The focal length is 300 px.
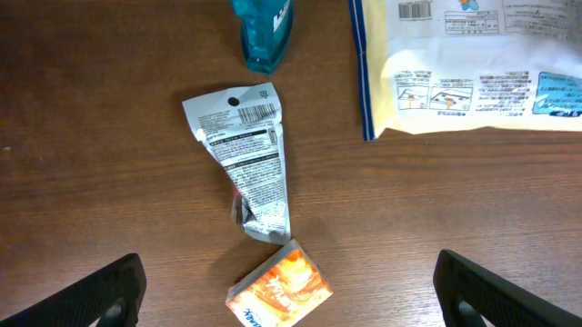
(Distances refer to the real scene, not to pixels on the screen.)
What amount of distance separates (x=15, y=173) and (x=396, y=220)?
1.104ft

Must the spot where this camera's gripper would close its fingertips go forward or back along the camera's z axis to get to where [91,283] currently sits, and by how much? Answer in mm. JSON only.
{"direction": "back", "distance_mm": 23}

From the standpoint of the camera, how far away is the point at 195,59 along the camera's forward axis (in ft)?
0.850

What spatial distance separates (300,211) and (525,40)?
0.790 feet

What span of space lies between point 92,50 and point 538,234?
44.7 cm

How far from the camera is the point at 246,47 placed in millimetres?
223

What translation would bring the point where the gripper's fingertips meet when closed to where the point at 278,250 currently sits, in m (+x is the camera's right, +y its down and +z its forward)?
(-0.010, 0.042, 0.164)

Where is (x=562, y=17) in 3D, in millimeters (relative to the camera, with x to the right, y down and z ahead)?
(245, -132, 265)

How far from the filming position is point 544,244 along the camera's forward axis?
0.934 ft

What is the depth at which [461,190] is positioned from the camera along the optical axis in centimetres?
27.8

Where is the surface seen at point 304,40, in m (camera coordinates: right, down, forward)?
(0.011, -0.112, 0.266)

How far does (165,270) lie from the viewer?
25.8 cm

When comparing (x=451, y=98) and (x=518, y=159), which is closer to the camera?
(x=451, y=98)

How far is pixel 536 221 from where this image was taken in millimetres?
284

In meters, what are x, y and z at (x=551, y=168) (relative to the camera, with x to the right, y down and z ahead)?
(0.253, 0.005, 0.285)

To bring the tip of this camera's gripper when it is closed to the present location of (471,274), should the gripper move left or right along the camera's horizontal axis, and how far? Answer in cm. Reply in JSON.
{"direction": "right", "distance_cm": 4.8}

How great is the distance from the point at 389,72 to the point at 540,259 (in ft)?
0.779

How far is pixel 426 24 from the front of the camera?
0.817 ft

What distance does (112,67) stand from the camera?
0.254 m

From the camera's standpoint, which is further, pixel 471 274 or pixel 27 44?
pixel 27 44

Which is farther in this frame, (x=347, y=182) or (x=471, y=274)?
(x=347, y=182)

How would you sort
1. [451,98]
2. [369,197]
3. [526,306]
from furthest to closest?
[369,197] > [451,98] > [526,306]

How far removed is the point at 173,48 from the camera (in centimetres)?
25.8

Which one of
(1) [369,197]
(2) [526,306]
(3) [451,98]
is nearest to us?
(2) [526,306]

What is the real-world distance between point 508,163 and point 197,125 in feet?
0.946

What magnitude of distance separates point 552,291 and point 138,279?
1.212ft

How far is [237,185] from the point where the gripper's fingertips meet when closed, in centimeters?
14.1
